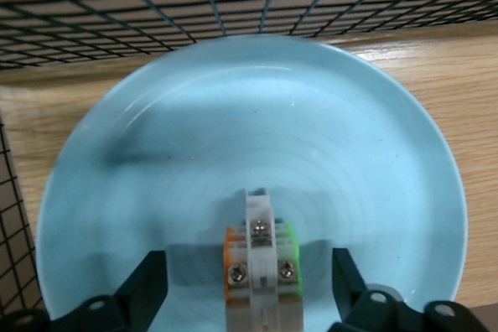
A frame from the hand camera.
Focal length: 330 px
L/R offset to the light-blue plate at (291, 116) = 2 cm to the right
